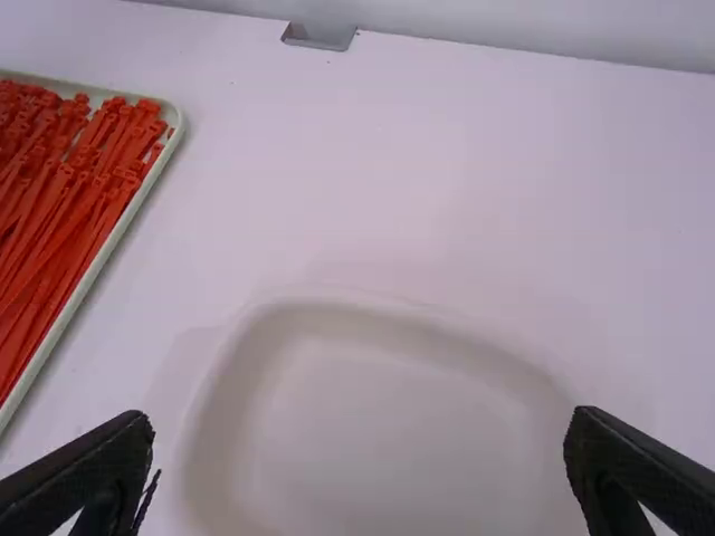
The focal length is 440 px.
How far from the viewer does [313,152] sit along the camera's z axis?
33.2cm

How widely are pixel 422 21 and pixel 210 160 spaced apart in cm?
22.4

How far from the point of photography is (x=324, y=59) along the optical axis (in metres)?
0.377

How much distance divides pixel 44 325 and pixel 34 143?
0.535 ft

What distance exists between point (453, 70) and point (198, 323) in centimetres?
27.9

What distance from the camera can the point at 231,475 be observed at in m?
0.230

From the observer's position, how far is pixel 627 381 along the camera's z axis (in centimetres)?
24.0

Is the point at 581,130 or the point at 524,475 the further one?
the point at 581,130

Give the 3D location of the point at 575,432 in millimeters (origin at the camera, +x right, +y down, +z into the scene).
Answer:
(45, 33, 91)

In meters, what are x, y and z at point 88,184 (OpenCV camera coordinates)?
(-0.197, -0.064, 0.316)

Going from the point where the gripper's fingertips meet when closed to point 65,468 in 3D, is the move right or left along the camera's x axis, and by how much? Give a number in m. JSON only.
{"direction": "left", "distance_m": 0.047}

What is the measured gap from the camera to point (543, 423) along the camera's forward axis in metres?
0.221

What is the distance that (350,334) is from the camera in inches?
9.96

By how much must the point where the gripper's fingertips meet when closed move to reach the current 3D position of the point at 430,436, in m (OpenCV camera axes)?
(0.038, 0.052, 0.138)

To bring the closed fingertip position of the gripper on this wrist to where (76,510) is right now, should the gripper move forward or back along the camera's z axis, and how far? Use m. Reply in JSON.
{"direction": "back", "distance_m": 0.023}

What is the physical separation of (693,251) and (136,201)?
370 mm

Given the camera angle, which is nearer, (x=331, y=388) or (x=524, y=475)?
(x=524, y=475)

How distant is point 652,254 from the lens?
0.271 m

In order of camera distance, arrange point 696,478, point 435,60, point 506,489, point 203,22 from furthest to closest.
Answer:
point 203,22 > point 435,60 > point 506,489 > point 696,478

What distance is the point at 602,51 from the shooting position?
0.357 metres

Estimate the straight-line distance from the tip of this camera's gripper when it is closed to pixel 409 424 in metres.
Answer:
0.152

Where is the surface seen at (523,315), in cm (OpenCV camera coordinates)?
(9.8, 2.5, 26.2)

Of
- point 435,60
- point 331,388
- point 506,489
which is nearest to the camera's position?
point 506,489

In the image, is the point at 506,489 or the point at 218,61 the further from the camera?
the point at 218,61

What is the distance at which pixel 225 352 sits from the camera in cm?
22.5

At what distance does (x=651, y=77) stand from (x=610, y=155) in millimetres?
89

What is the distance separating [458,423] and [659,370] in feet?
0.383
